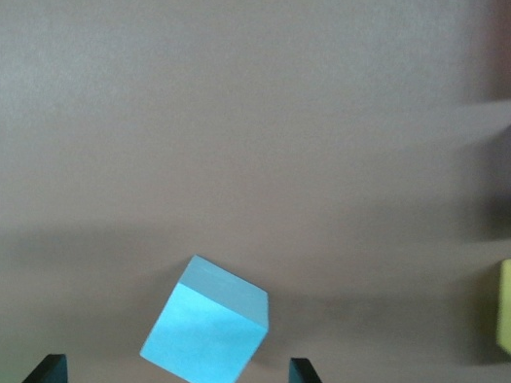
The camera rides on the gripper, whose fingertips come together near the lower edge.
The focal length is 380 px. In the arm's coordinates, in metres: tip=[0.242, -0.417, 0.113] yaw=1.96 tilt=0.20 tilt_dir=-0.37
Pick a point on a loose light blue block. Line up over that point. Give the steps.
Loose light blue block: at (205, 328)
Spot straight below the gripper: (200, 311)
Error right in the picture ≈ 0.003 m
Error up in the picture ≈ -0.010 m
Picture right, in the arm's axes = (cos(yaw), sin(yaw)) = (cos(1.96), sin(1.96)) = (-0.379, 0.925)
Picture up, in the arm's axes = (-sin(yaw), cos(yaw)) = (-0.925, -0.379)
Move = error right × picture right + error up × picture up = 0.003 × (-0.379, 0.925) + (-0.010) × (-0.925, -0.379) = (0.008, 0.007) m
Target = tip + move = (0.242, -0.417) + (0.008, 0.007) = (0.250, -0.410) m
Distance to move = √(0.008² + 0.007²) = 0.011 m
Lined up before the move (within 0.02 m)? 0.011 < 0.02, so yes
